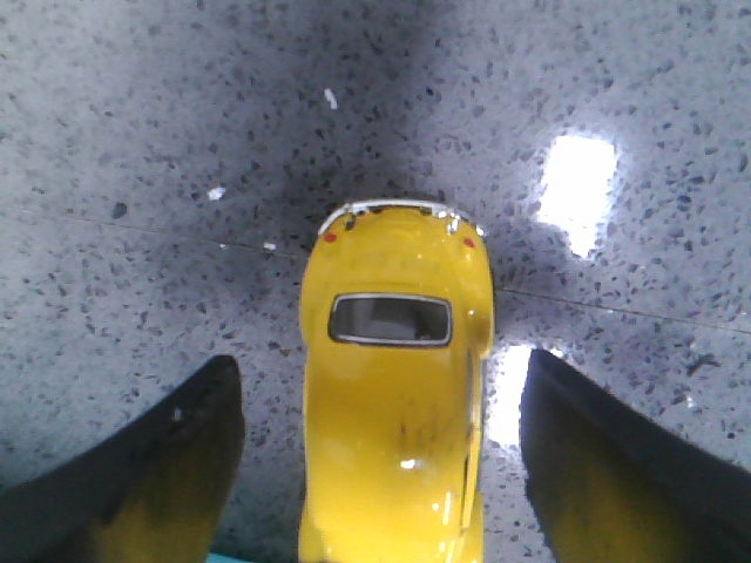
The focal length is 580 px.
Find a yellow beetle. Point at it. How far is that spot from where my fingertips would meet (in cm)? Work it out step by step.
Where the fingertips would meet: pixel (374, 422), depth: about 11.6 cm
Yellow beetle: pixel (397, 298), depth: about 12.3 cm
Ahead = object depth - fingertip depth = 12.3 - 11.6 = 0.7 cm
Right of the fingertips: about 0.5 cm
Down from the fingertips: about -2.4 cm
Distance = sqrt(ahead^2 + right^2 + down^2) = sqrt(0.7^2 + 0.5^2 + (-2.4)^2) = 2.5 cm
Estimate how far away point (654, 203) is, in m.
0.140
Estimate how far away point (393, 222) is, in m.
0.131
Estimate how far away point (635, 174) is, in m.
0.139
